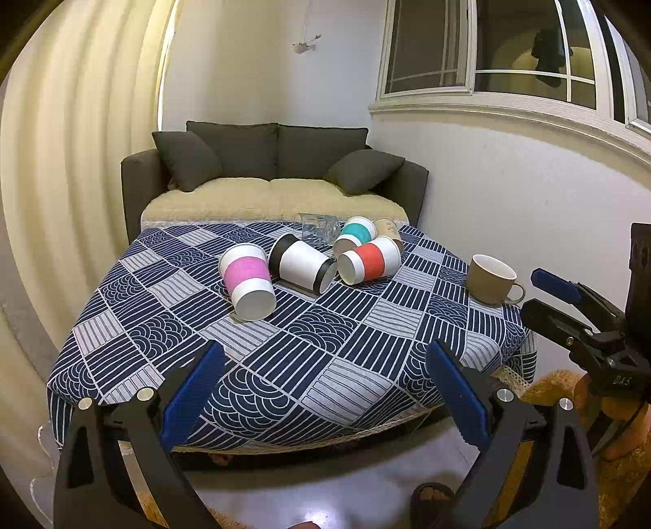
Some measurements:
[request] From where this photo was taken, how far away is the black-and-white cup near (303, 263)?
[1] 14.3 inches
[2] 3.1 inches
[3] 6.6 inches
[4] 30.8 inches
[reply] 1
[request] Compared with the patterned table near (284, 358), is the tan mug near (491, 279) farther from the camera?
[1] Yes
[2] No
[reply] 1
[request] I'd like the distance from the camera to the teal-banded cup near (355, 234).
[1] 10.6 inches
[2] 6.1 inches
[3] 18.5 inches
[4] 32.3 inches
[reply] 3
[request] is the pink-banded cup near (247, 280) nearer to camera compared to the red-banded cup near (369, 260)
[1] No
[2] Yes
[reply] 2
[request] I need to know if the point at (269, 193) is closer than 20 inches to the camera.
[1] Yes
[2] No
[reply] 2
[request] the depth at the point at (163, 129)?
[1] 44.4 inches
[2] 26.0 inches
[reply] 1
